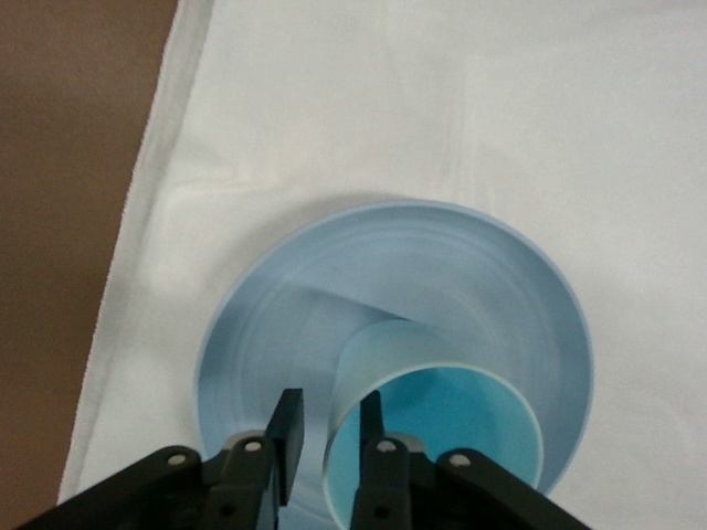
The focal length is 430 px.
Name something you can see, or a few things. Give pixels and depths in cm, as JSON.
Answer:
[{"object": "plate", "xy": [442, 265], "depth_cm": 21.9}, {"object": "cup", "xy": [463, 425], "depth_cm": 19.4}]

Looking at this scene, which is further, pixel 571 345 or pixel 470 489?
pixel 571 345

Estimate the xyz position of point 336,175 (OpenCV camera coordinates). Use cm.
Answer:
(-1.0, -4.6, 20.8)

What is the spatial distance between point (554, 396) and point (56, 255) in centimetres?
26.5

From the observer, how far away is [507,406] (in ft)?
0.555

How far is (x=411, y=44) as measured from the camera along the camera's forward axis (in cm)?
20.1

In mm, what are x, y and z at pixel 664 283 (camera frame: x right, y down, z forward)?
(176, 8, 243)

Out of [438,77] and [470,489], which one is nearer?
[470,489]

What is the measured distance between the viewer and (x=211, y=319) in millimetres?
203

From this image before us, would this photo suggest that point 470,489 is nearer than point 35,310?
Yes

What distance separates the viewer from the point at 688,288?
0.245m

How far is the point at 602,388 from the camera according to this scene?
0.251 metres

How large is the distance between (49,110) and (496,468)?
22.6 cm

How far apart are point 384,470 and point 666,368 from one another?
0.232 m

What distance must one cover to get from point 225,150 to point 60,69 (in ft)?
0.255

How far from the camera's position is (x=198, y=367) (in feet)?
0.665

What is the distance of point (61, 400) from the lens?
214 millimetres

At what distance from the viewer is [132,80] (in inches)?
7.52
